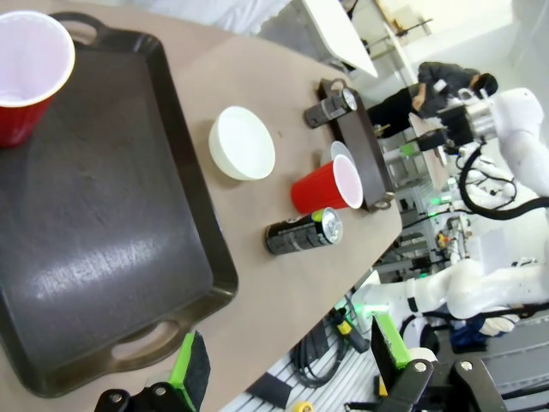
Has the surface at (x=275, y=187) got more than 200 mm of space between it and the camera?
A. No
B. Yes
B

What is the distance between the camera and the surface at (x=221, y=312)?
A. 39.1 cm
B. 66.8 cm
A

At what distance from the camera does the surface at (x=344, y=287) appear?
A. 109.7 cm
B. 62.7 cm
B

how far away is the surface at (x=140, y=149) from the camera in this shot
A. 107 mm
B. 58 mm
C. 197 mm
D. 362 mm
D

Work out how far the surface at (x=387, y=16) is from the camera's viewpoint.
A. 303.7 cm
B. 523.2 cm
A

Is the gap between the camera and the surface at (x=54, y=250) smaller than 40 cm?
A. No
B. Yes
B

